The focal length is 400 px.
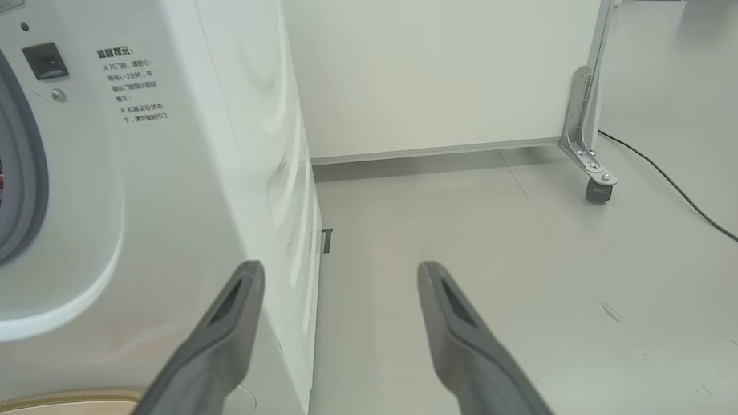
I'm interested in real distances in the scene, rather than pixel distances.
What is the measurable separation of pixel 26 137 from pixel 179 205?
4.47 inches

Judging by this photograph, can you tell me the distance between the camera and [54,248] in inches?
11.95

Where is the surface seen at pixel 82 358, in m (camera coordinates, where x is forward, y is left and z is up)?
(0.351, 0.293, -0.151)

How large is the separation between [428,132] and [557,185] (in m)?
0.304

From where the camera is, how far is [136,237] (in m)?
0.284

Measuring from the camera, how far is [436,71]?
854 millimetres

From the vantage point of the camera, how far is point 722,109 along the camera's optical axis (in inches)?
46.77

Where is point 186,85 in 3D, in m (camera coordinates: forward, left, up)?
(0.239, 0.111, 0.074)

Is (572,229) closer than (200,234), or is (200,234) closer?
(200,234)

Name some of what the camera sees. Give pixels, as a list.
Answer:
- black cable (718, 226)

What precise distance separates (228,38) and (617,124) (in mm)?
1149

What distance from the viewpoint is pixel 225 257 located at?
302 millimetres

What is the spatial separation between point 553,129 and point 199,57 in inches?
33.38

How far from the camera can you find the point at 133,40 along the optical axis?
0.222m

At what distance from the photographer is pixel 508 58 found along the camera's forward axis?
85.1 cm

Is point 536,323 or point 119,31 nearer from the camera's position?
point 119,31

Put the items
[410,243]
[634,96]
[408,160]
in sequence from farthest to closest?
[634,96] → [408,160] → [410,243]

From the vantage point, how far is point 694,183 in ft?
2.908
